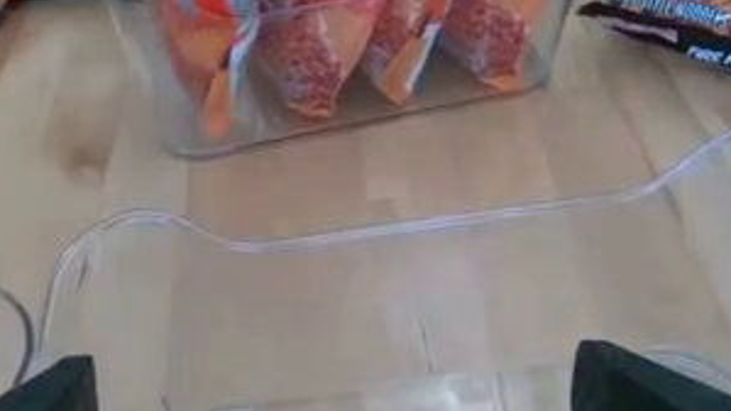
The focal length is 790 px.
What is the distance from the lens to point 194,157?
44.3 cm

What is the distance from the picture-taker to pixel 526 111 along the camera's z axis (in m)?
0.46

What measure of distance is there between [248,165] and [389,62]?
0.10 metres

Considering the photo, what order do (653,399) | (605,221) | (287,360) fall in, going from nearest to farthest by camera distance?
(653,399), (287,360), (605,221)

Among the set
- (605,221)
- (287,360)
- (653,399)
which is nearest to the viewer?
(653,399)

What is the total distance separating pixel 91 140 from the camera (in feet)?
1.50

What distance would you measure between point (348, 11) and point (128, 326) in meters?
0.20

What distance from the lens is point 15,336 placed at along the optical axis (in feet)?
1.15

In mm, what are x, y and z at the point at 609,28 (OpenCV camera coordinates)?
(145, -106, 512)

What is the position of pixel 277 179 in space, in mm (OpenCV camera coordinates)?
(-49, -13, 426)

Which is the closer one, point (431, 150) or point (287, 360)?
point (287, 360)

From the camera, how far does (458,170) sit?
42.7 centimetres

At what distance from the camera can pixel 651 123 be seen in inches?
17.56

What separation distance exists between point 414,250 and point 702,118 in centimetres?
17.7

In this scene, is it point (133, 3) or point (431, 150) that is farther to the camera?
point (431, 150)

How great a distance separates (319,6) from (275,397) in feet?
0.68

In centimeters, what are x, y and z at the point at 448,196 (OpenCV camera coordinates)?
(4.0, -0.4, 41.1)

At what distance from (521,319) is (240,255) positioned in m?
0.14

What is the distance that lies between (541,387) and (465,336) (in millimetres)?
38

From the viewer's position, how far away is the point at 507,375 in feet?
1.08

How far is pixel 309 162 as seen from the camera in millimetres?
436

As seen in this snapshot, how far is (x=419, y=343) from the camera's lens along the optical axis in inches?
13.52
